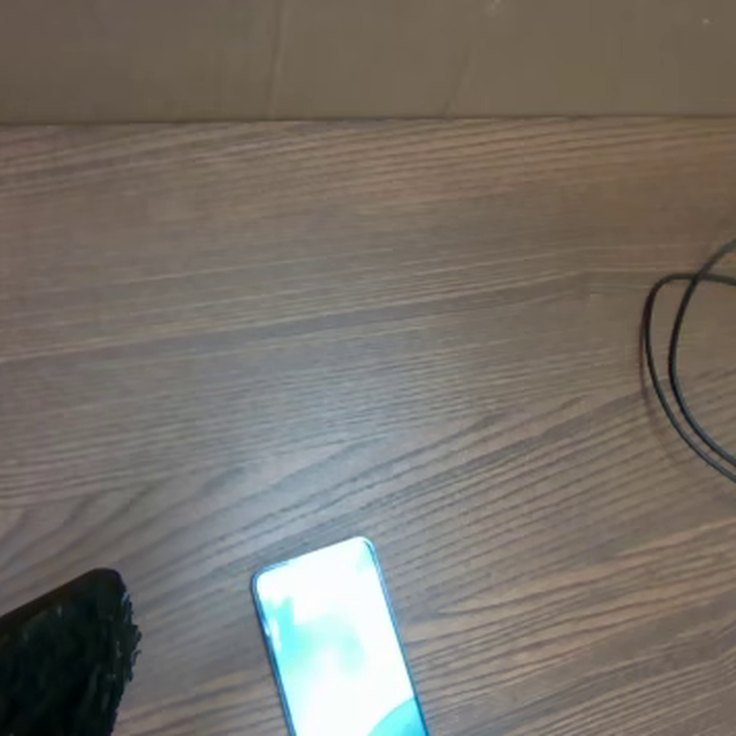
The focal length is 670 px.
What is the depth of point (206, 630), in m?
0.388
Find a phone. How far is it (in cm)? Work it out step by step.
Position in the image: (319, 593)
Edge pixels: (274, 672), (397, 636)
Span in the image = sqrt((397 - 274)^2 + (672 - 636)^2) = 128 px
True span ≈ 7.5 cm
Depth = focal length * true span / span in the image = 670 * 7.5 / 128 = 39.3 cm
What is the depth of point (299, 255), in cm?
48.3
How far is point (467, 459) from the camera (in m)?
0.477
